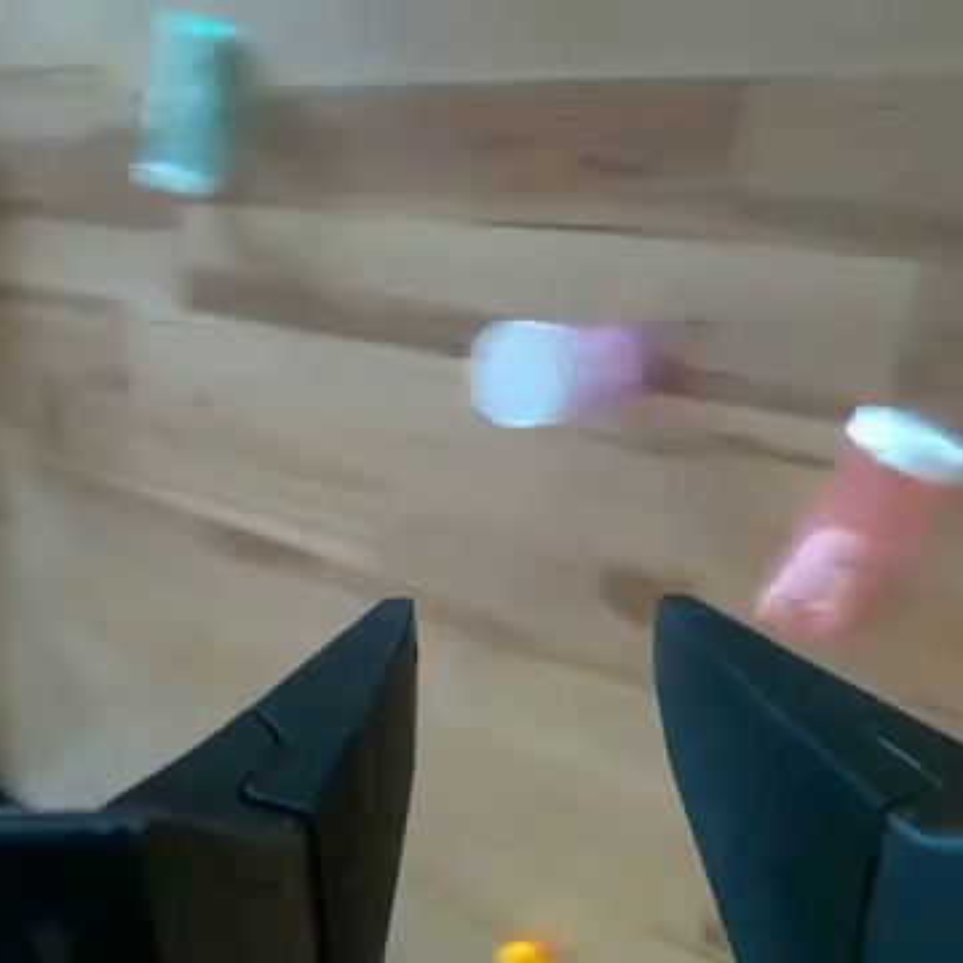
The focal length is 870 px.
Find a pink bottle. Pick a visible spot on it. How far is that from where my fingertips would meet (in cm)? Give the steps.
Where the fingertips would meet: at (551, 629), depth ≈ 10.9 cm
Pink bottle: at (905, 466), depth ≈ 22.2 cm
Ahead = object depth - fingertip depth = 22.2 - 10.9 = 11.3 cm
Right of the fingertips ≈ 10.2 cm
Down from the fingertips ≈ -2.2 cm
Distance = √(ahead² + right² + down²) = √(11.3² + 10.2² + (-2.2)²) = 15.4 cm
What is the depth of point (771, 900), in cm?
7.6
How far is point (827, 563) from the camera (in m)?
0.24
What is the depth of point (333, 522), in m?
0.34
